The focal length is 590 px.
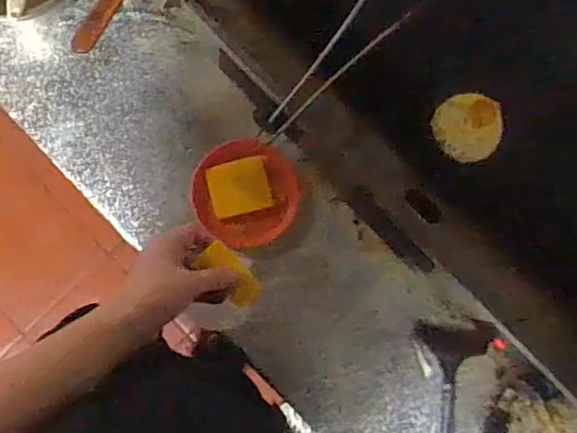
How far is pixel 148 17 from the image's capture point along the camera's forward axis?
824 millimetres

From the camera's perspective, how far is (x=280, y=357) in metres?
0.85

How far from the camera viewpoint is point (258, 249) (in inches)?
32.76

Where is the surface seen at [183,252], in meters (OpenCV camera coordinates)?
(-0.113, 0.037, 0.618)

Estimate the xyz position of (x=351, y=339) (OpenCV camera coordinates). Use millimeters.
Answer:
(86, 172, 848)

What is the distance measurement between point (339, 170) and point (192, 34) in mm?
284

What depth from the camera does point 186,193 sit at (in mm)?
817

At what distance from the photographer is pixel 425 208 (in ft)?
2.35

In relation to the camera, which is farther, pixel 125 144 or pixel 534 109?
pixel 125 144

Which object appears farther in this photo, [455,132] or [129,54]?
[129,54]

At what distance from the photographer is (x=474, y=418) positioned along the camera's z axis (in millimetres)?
846

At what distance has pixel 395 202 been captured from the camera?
752 mm

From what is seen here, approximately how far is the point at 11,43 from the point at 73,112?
134mm

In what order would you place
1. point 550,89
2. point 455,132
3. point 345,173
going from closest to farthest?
point 550,89 → point 455,132 → point 345,173

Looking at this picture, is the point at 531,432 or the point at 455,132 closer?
the point at 455,132

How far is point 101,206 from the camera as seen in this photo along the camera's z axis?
2.630 ft

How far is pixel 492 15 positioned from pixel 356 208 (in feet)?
0.95

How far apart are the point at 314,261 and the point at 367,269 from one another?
0.07 meters

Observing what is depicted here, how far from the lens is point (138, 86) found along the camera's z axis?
32.13 inches

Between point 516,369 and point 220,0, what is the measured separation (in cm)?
62.7

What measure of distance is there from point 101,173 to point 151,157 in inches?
2.89

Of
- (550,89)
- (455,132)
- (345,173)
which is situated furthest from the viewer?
(345,173)

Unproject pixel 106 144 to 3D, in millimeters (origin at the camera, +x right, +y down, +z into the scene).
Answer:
(-257, -103, 808)
